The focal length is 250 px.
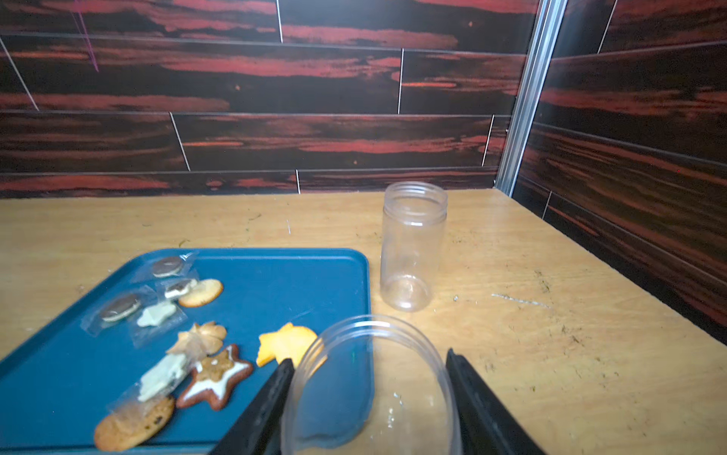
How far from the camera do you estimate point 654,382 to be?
0.222 meters

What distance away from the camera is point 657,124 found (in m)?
0.350

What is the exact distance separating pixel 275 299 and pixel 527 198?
0.580m

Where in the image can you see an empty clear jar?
(369,385)

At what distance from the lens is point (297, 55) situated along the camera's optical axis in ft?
1.564

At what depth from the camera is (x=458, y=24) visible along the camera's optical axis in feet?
1.596

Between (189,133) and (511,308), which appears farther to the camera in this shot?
(189,133)

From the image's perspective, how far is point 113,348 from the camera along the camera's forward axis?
23.2cm

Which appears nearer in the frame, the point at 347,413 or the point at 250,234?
the point at 347,413

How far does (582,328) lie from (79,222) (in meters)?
0.748

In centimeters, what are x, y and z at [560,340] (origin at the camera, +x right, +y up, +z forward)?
(19.4, -10.8, 25.7)

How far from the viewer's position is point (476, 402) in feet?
0.247

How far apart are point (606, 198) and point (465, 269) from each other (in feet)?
0.934

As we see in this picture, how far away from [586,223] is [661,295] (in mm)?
141

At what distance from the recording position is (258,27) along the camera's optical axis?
17.75 inches

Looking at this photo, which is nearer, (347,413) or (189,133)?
(347,413)

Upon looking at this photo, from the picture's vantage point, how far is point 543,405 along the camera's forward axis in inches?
7.98

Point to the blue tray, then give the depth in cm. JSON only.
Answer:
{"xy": [275, 283], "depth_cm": 31.1}

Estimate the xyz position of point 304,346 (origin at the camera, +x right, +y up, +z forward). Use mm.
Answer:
(-55, -97, 218)
